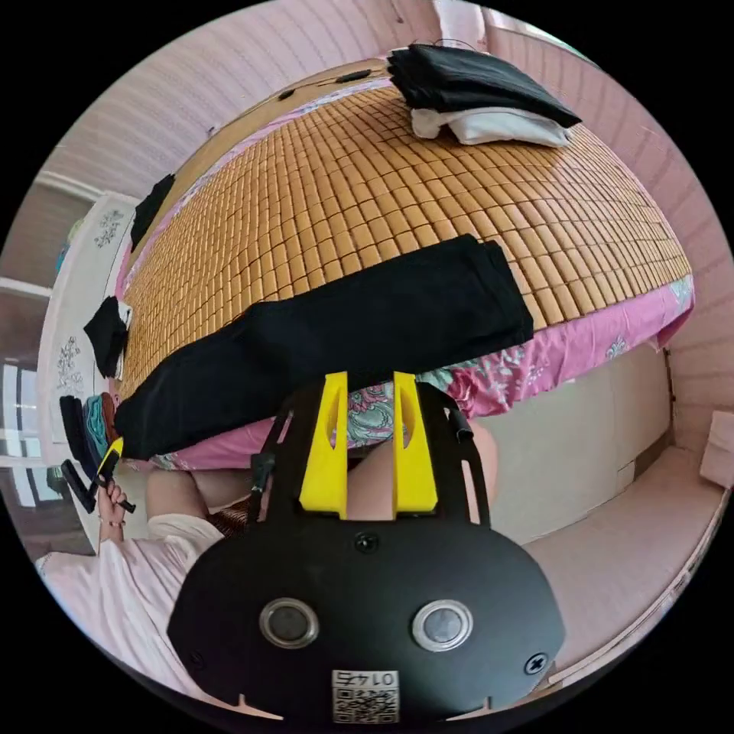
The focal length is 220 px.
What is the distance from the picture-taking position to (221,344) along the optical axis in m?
0.279

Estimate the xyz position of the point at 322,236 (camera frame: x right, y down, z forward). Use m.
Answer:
(-0.064, -0.194, 0.263)

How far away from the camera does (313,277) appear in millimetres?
260

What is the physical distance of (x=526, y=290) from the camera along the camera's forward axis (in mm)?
187

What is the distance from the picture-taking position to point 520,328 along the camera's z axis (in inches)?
7.22

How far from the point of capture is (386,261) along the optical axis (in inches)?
8.89

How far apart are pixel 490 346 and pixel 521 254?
12.3 centimetres

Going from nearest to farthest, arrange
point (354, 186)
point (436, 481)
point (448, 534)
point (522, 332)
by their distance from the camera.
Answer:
point (448, 534)
point (436, 481)
point (522, 332)
point (354, 186)

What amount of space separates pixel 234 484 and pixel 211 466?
25.6 cm

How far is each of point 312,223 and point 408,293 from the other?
197 mm

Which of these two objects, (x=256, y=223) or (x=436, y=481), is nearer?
(x=436, y=481)

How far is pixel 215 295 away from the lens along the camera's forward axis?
1.074ft

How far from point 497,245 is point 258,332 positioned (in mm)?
300

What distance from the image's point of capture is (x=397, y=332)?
21.7 cm

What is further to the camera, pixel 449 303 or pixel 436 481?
pixel 449 303

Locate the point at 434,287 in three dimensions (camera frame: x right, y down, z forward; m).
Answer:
(0.068, -0.090, 0.204)

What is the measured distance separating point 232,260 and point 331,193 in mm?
212

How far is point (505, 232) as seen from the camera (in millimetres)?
193

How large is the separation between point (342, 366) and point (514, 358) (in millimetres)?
185

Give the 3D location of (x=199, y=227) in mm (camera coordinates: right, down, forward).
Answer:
(-462, -404, 395)

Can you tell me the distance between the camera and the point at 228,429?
0.957 ft

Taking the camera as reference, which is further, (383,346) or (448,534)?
(383,346)

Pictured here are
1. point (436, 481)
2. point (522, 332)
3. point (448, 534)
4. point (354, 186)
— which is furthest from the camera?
point (354, 186)
